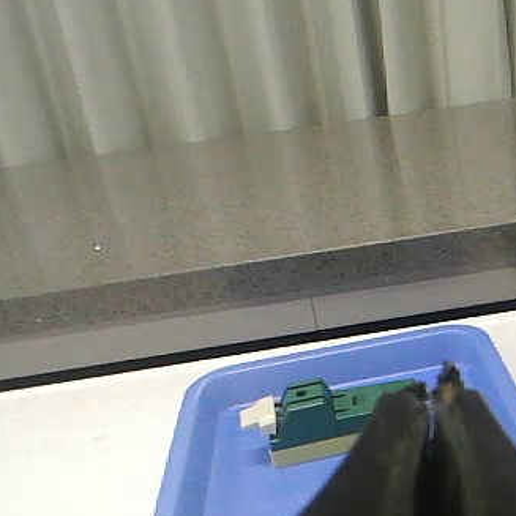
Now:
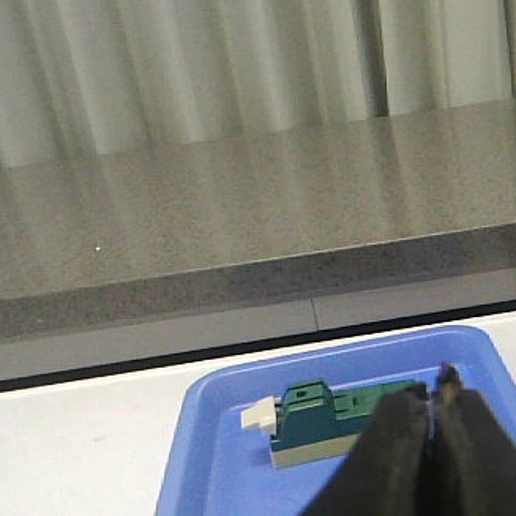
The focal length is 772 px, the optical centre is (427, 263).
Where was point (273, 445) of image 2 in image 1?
[273, 445]
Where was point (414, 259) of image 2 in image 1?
[413, 259]
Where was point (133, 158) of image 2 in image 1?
[132, 158]
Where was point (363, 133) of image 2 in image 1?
[363, 132]
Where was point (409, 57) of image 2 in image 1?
[408, 56]
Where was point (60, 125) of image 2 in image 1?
[59, 124]
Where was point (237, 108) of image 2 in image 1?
[236, 107]
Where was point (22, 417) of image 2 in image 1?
[21, 417]
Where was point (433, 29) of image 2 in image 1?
[432, 28]
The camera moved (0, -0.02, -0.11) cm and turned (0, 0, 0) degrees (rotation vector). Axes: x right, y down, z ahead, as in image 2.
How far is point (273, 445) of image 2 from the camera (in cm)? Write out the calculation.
Same point in image 1: (273, 445)
Lens distortion: small
Without the rotation = (273, 445) rotated by (0, 0, 0) degrees = (273, 445)
Disparity in x = 273 − 273 = 0 px, too small to triangulate
Estimated depth ≈ 57.4 cm
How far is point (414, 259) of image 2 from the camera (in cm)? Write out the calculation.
Same point in image 1: (413, 259)
Lens distortion: small
Without the rotation = (413, 259) rotated by (0, 0, 0) degrees = (413, 259)
Disparity in x = 413 − 414 = -1 px, too small to triangulate
Estimated depth ≈ 75.2 cm
